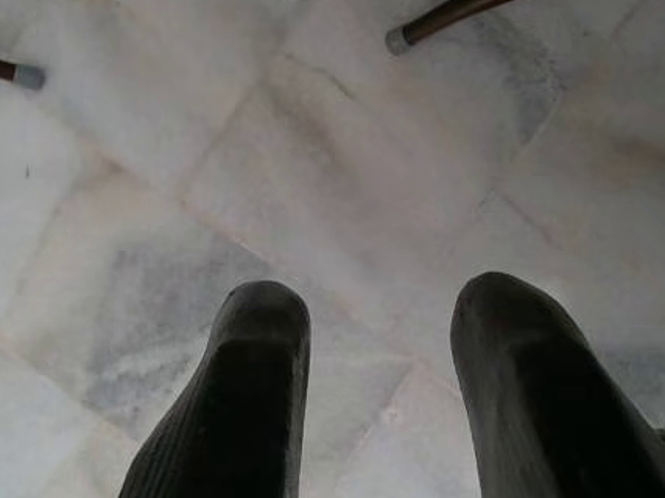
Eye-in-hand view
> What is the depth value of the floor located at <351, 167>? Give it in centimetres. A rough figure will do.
68 centimetres
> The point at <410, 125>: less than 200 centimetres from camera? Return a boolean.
true
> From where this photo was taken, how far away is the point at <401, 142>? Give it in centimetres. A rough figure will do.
67 centimetres
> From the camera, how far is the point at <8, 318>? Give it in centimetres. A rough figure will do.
72 centimetres
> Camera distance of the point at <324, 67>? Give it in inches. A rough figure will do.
27 inches
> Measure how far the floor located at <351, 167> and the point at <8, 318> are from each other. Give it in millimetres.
426 millimetres
